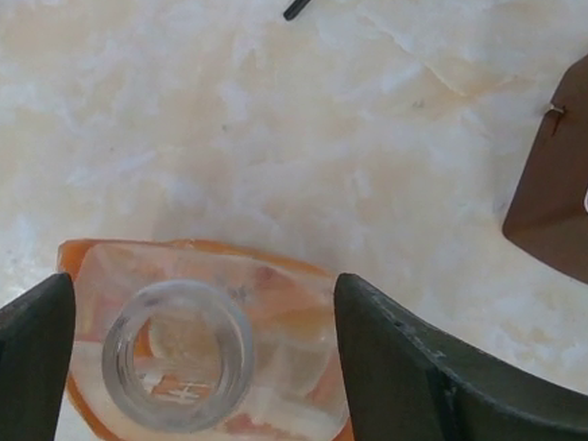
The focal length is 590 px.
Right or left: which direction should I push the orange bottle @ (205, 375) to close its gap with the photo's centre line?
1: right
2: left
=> 1
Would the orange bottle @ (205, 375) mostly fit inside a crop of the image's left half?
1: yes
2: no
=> 1
